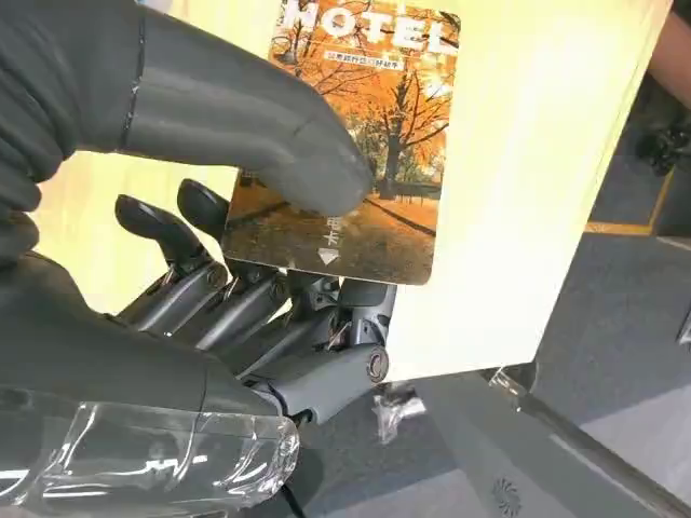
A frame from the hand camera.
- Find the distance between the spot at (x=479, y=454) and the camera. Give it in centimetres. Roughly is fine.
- ~126 centimetres
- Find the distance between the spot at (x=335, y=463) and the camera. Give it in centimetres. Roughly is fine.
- ~149 centimetres
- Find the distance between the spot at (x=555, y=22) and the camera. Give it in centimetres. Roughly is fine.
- ~37 centimetres
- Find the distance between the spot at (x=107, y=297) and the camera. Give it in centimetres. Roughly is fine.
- ~26 centimetres
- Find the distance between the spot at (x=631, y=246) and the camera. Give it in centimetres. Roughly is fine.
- ~220 centimetres
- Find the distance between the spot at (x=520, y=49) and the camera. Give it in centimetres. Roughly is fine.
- ~36 centimetres
